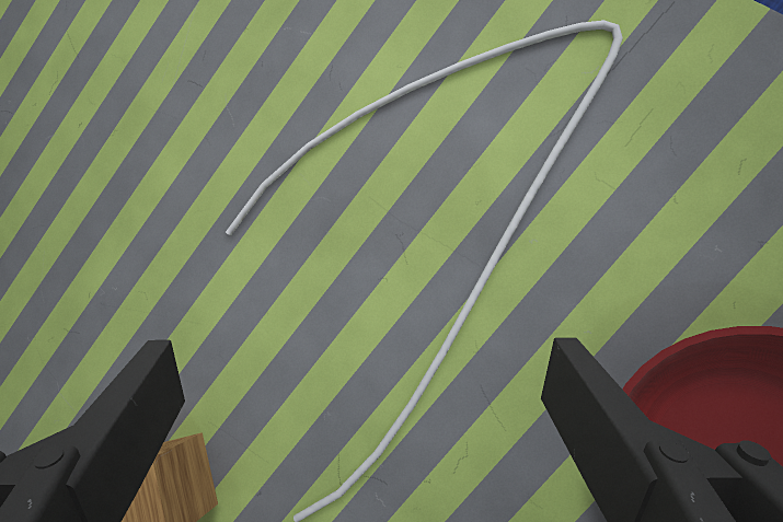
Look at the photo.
Along the tool axis, the block located at (175, 486) sits beyond the tool tip by 0.051 m.
Along its own axes, the gripper should go toward the bowl located at (748, 395) by 0.156 m right and 0.043 m down.
The gripper is lined up with the spot at pixel (396, 397) once it moves 0.017 m right and 0.074 m down.
